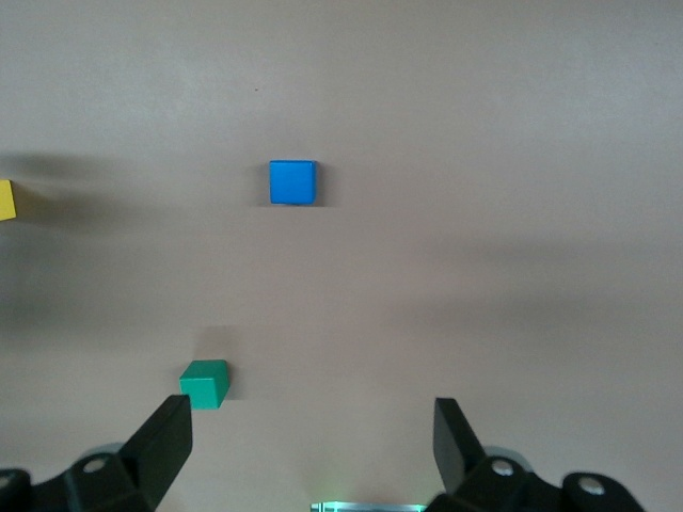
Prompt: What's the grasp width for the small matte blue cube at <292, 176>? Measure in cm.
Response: 5.2

